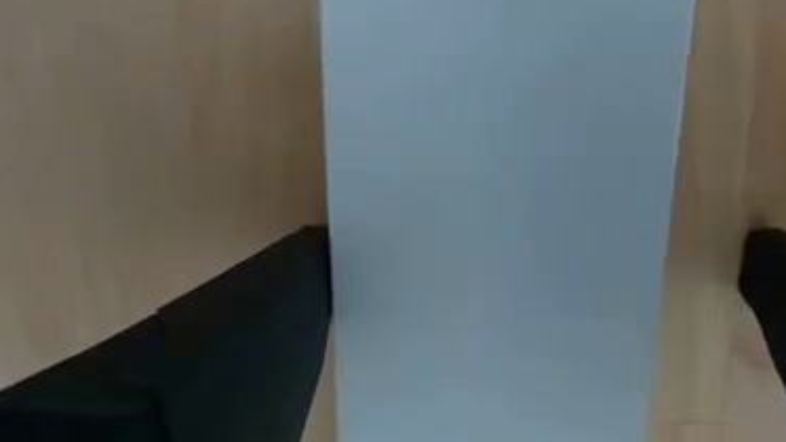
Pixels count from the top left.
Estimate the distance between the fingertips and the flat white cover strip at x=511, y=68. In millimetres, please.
It's 38mm.
